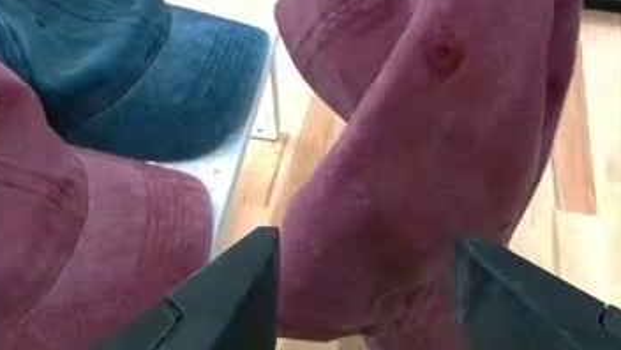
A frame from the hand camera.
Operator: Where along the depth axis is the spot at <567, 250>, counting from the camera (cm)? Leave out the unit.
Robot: 52.5
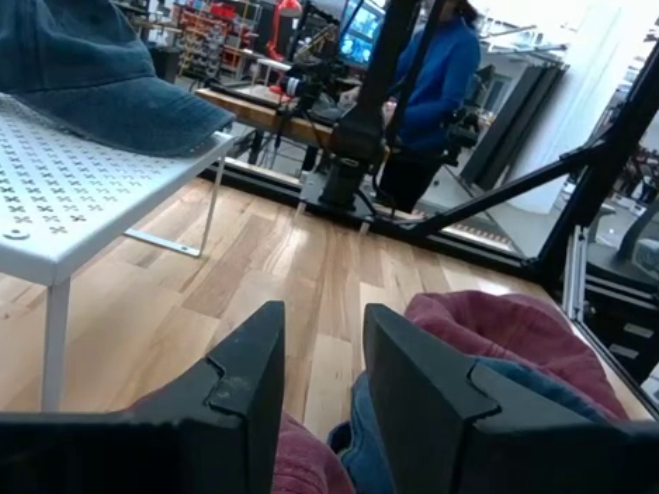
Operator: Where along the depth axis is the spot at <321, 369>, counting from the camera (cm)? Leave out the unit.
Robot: 38.6
